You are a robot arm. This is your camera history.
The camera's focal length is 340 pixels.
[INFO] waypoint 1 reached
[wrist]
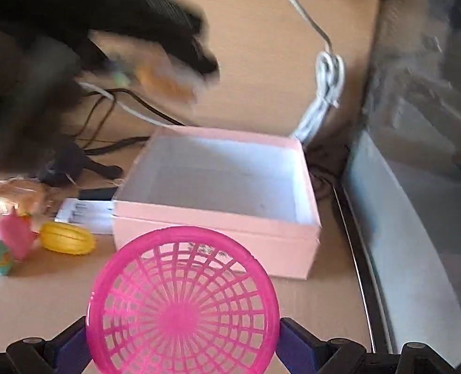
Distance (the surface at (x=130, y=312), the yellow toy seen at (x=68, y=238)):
0.244 meters.
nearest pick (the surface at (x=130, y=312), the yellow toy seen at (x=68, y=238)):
The surface at (x=130, y=312).
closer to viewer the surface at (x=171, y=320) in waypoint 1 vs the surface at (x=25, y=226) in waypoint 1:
The surface at (x=171, y=320) in waypoint 1.
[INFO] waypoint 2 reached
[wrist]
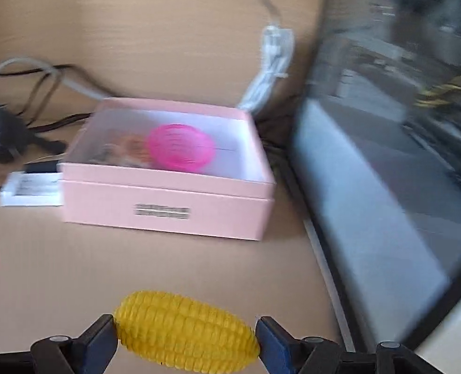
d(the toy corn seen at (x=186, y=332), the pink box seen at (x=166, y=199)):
0.204 meters.
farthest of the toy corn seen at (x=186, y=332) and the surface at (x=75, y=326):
The surface at (x=75, y=326).
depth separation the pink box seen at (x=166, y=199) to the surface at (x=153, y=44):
0.152 meters.
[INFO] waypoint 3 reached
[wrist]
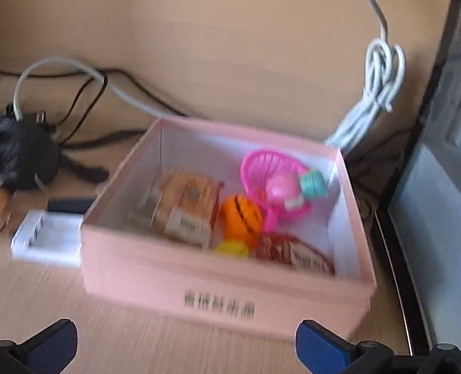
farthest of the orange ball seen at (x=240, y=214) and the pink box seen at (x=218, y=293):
The orange ball.
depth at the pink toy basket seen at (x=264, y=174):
0.329 meters.
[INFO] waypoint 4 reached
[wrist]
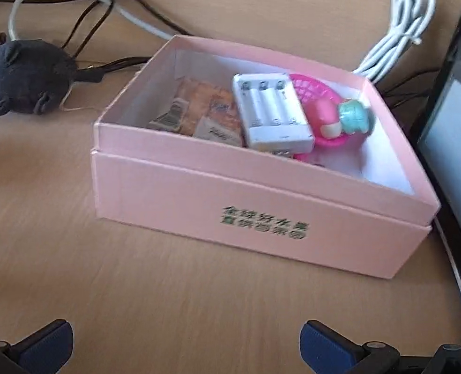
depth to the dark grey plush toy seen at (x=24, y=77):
0.239 meters.
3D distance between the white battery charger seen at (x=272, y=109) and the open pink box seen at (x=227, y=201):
0.111 meters.
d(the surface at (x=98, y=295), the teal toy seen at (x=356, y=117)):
0.238 meters.
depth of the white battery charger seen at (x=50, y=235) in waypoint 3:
0.259 meters.
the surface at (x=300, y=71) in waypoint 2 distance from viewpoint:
0.483 meters.
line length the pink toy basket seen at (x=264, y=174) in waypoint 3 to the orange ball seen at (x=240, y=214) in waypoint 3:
0.052 meters.
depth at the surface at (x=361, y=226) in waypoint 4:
0.184 meters.
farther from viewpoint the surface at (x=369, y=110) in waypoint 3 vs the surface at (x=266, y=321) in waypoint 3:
The surface at (x=369, y=110) in waypoint 3.
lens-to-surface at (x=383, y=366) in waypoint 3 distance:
0.074 meters.
